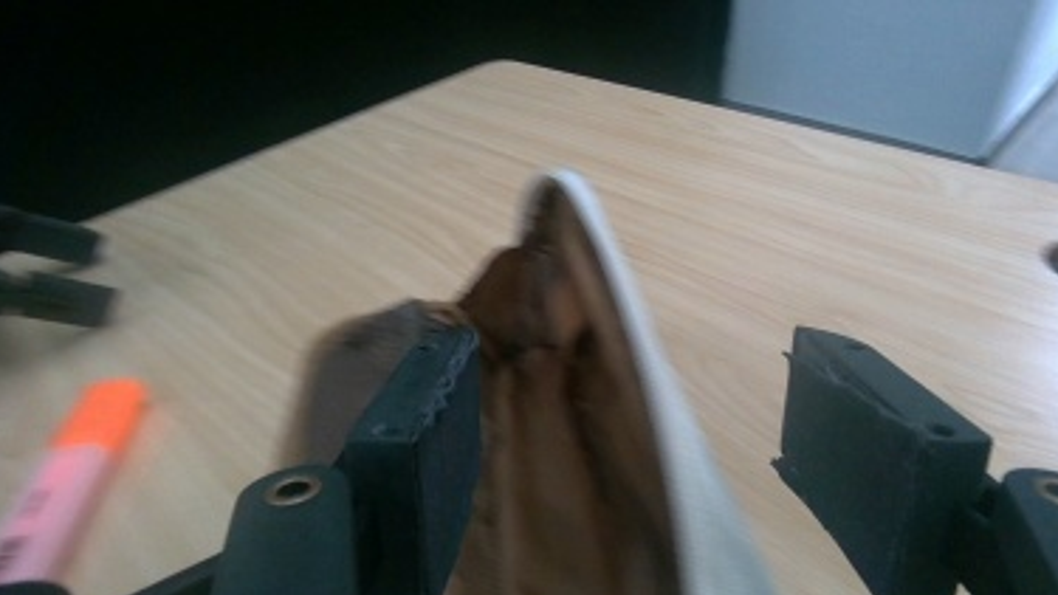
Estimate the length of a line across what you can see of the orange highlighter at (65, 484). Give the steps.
Actual size: about 2.5 cm
Opposite edges: (39, 469), (93, 500)
Apparent size = sqrt((93 - 39)^2 + (500 - 469)^2) = 62 px
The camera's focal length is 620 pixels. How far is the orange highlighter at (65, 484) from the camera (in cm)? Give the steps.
Depth = focal length * actual size / apparent size = 620 * 2.5 / 62 = 25.0 cm
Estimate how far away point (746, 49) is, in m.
1.758
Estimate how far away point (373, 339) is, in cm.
23.0
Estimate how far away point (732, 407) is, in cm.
26.2
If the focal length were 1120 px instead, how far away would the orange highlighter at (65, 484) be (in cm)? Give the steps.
Depth = focal length * actual size / apparent size = 1120 * 2.5 / 62 = 45.2 cm
